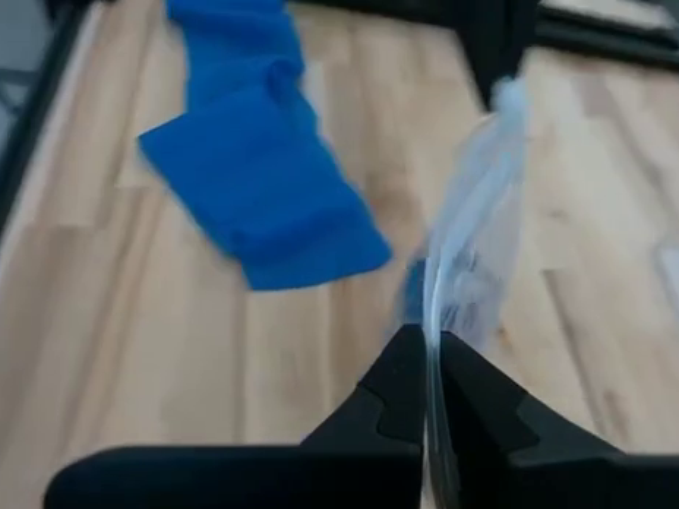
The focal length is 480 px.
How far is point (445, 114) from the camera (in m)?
0.452
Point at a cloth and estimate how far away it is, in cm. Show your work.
Position in the image: (240, 155)
Opposite edges: (168, 179), (315, 115)
Apparent span = sqrt((315 - 168)**2 + (179 - 115)**2) = 160 px
Actual span ~ 12.5 cm
Depth = focal length * actual span / apparent span = 480 * 12.5 / 160 = 37.5 cm
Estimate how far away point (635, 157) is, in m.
0.498
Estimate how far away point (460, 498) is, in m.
0.079
